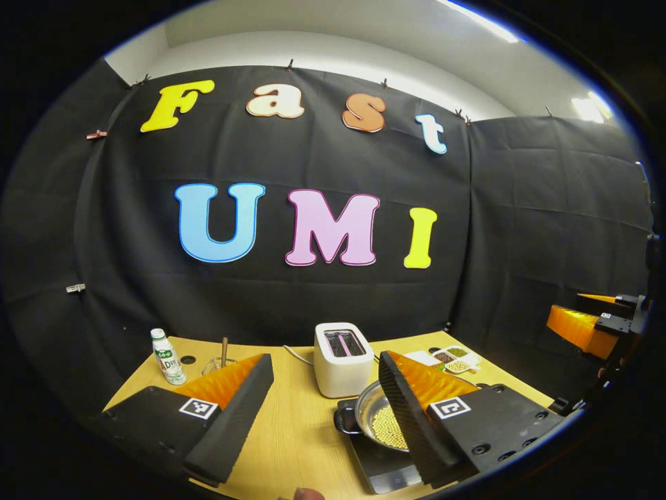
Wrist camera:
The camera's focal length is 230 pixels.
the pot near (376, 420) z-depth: 314 millimeters
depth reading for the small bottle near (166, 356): 373 millimeters
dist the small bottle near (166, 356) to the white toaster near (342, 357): 438 millimeters
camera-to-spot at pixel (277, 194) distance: 777 millimeters
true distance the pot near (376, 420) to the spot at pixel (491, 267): 988 millimeters
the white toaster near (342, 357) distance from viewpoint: 437 millimeters
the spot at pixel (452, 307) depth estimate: 1064 millimeters
